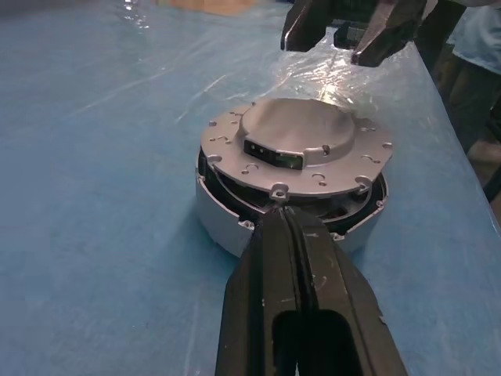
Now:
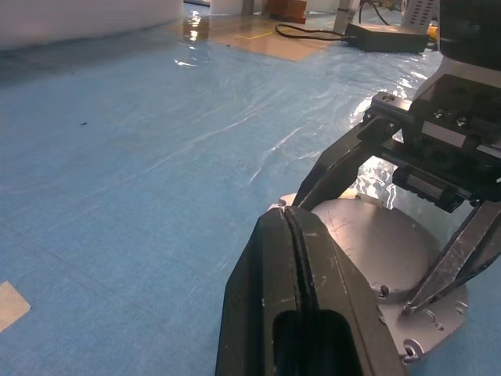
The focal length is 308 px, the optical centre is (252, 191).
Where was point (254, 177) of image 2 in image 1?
[182, 116]
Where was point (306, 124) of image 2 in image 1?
[235, 70]
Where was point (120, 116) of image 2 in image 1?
[41, 71]
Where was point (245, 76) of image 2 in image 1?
[176, 30]
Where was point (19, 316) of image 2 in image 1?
out of view
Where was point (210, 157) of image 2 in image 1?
[138, 102]
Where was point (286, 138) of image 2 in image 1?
[214, 83]
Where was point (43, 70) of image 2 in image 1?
out of view
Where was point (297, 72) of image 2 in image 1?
[230, 25]
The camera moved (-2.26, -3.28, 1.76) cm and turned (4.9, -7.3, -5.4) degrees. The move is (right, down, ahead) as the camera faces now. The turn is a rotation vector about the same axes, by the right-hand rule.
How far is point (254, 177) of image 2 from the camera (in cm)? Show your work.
Match in image 1: (182, 116)
Lens distortion: small
With the camera's turn undone = (182, 116) rotated by (-4.9, 7.3, 5.4) degrees = (229, 140)
Disparity in y = 140 − 177 = -37 px
Pixels from centre = 140 − 191 = -51 px
Depth = (focal length × move down − pixels from centre × move ahead) ÷ disparity = (308 × (-3.28) − (-51) × 1.76) ÷ (-37) = (-1010.24 − (-89.76)) ÷ (-37) = -920.48 ÷ (-37) = 24.9 cm
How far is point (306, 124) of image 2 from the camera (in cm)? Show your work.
Match in image 1: (235, 70)
Lens distortion: small
With the camera's turn undone = (235, 70) rotated by (-4.9, 7.3, 5.4) degrees = (284, 100)
Disparity in y = 100 − 124 = -24 px
Pixels from centre = 100 − 191 = -91 px
Depth = (focal length × move down − pixels from centre × move ahead) ÷ disparity = (308 × (-3.28) − (-91) × 1.76) ÷ (-24) = (-1010.24 − (-160.16)) ÷ (-24) = -850.08 ÷ (-24) = 35.4 cm
